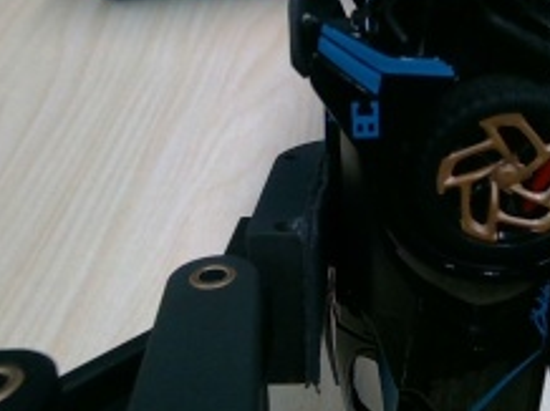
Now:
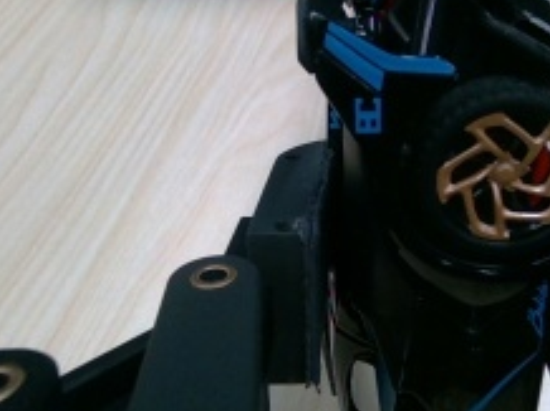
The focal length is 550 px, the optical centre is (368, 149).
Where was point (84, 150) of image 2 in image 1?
[47, 197]
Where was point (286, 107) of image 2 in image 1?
[258, 141]
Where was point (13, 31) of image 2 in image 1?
out of view
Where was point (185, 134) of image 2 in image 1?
[153, 175]
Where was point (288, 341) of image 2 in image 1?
on the gripper
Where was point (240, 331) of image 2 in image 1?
on the gripper
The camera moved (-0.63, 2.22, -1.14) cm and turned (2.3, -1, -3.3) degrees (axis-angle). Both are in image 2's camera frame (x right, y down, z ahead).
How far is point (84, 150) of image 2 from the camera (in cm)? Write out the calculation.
In image 1: (47, 197)
Lens distortion: small
Corrected for the turn = (47, 197) rotated by (-2.3, 1, 3.3) degrees = (56, 201)
Disparity in y = 201 - 150 = 51 px
Pixels from centre = 201 - 149 = 52 px
Depth = (focal length * move down - pixels from centre * move ahead) / disparity = (550 * 2.22 - 52 * (-1.14)) / 51 = (1221 - (-59.28)) / 51 = 1280.28 / 51 = 25.1 cm
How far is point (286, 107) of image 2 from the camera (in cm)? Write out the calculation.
In image 1: (258, 141)
Lens distortion: small
Corrected for the turn = (258, 141) rotated by (-2.3, 1, 3.3) degrees = (268, 157)
Disparity in y = 157 - 107 = 50 px
Pixels from centre = 157 - 149 = 8 px
Depth = (focal length * move down - pixels from centre * move ahead) / disparity = (550 * 2.22 - 8 * (-1.14)) / 50 = (1221 - (-9.12)) / 50 = 1230.12 / 50 = 24.6 cm
